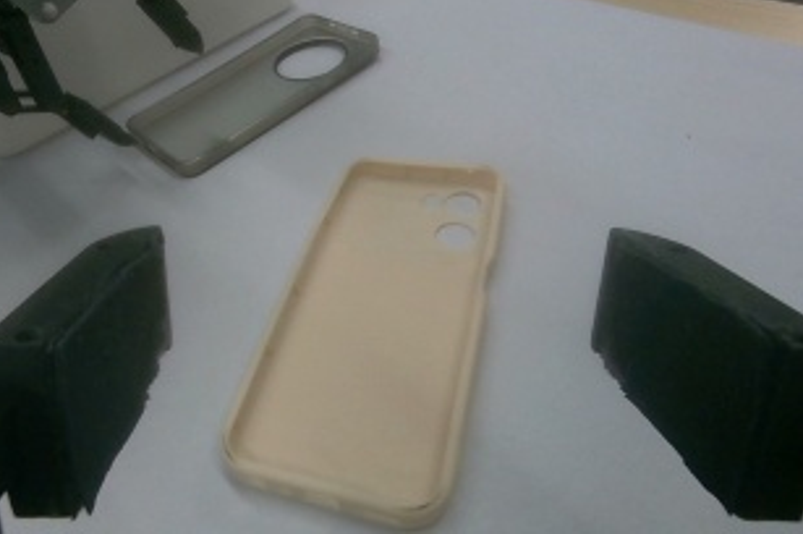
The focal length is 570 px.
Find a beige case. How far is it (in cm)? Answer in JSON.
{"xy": [346, 422], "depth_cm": 20.4}
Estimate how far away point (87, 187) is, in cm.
33.3
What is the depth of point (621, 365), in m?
0.09
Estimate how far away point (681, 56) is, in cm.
33.5
